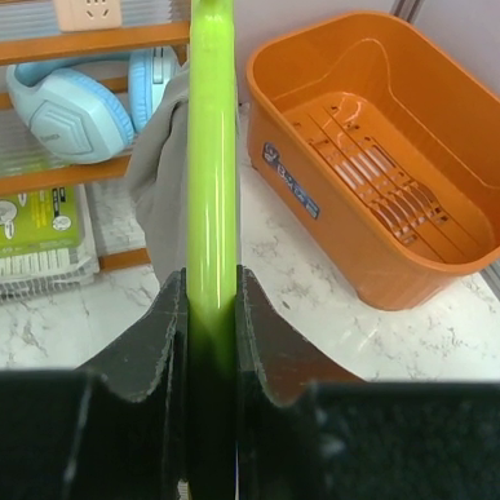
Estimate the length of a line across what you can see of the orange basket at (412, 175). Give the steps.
Real span ≈ 29.4 cm
Edges: (300, 219), (475, 79)
Span in pixels = √((475 − 300)² + (219 − 79)²) = 224 px
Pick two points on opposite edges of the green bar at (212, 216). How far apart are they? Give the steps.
Real span ≈ 1.2 cm
Edges: (187, 216), (236, 217)
Span in pixels = √((236 − 187)² + (217 − 216)²) = 49 px
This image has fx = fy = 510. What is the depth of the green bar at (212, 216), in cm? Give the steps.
Distance = focal length × real span ÷ span in pixels = 510 × 1.2 ÷ 49 = 12.5 cm
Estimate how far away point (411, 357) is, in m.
0.627
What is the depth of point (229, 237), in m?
0.117
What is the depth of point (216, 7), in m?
0.128
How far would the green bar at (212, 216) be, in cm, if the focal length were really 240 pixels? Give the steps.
Distance = focal length × real span ÷ span in pixels = 240 × 1.2 ÷ 49 = 5.9 cm
